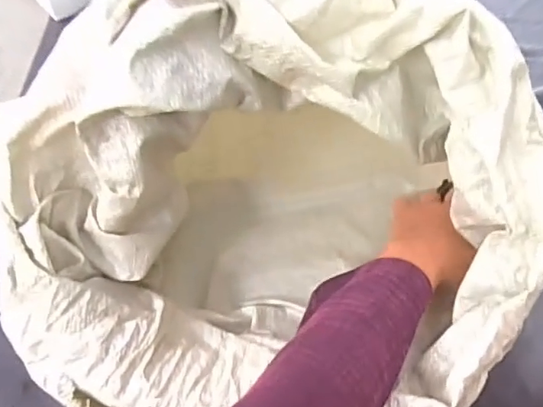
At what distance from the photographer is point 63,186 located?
1.413 feet

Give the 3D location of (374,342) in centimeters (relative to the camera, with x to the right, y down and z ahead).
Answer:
(6.7, 9.1, 34.1)

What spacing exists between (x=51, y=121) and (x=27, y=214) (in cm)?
7.1

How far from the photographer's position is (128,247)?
41.0cm

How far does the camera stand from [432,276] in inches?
16.46

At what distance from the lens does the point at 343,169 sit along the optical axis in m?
0.605

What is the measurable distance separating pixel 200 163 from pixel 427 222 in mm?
248

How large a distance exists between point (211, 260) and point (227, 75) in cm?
21.0

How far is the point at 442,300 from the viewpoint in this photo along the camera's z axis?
43.8 centimetres

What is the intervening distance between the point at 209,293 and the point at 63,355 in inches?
5.87

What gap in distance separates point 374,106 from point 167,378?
0.250 meters

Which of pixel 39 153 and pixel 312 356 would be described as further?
pixel 39 153

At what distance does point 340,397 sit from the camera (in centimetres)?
30.1

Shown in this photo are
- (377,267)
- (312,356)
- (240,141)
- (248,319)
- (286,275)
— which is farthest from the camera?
(240,141)

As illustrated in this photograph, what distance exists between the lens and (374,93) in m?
0.389

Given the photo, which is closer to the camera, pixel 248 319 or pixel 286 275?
pixel 248 319

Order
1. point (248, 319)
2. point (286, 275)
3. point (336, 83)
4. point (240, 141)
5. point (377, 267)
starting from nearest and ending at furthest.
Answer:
point (336, 83), point (377, 267), point (248, 319), point (286, 275), point (240, 141)

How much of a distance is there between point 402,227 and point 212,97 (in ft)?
0.707

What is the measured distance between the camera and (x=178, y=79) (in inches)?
13.97

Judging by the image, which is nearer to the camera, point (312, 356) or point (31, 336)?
point (312, 356)

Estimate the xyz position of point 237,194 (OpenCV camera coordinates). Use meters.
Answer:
(-0.033, -0.008, 0.554)

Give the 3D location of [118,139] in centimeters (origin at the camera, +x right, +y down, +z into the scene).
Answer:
(-10.1, -4.2, 37.1)

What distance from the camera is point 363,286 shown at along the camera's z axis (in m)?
0.386
